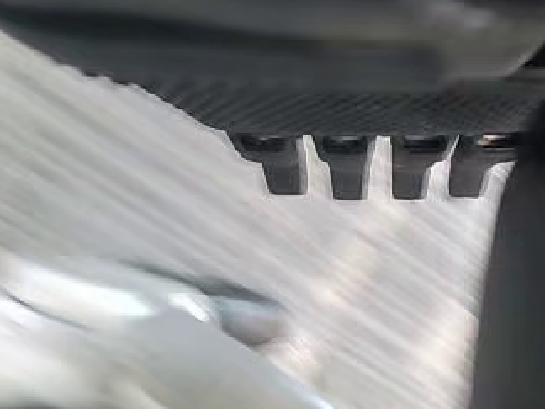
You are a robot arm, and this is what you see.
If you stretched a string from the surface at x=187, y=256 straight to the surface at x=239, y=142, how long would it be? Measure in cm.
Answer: 54.9 centimetres
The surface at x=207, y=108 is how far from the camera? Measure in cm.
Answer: 8.4 centimetres
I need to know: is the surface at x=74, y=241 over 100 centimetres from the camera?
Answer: no
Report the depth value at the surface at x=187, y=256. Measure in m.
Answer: 0.646 metres
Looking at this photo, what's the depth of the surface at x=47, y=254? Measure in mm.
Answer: 648 millimetres
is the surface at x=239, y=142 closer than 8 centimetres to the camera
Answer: no
